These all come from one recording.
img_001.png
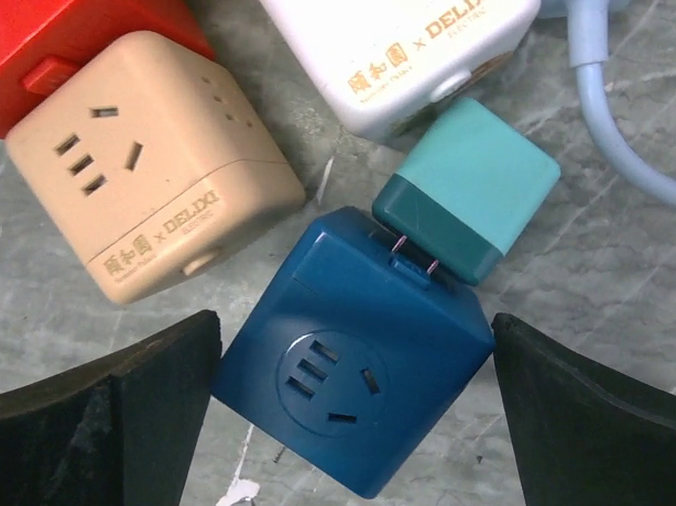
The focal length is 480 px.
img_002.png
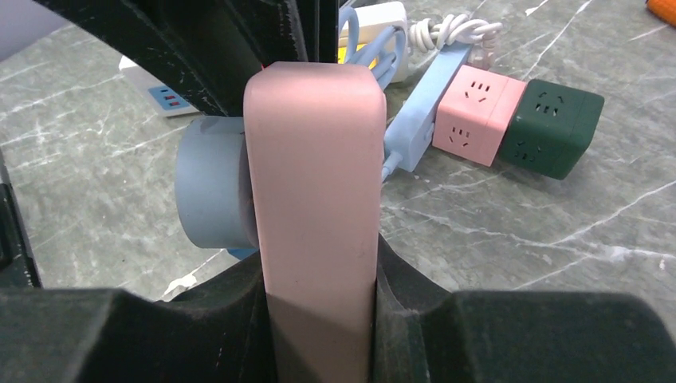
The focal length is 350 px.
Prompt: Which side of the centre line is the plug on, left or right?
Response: right

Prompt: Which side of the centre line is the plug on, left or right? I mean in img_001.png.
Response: left

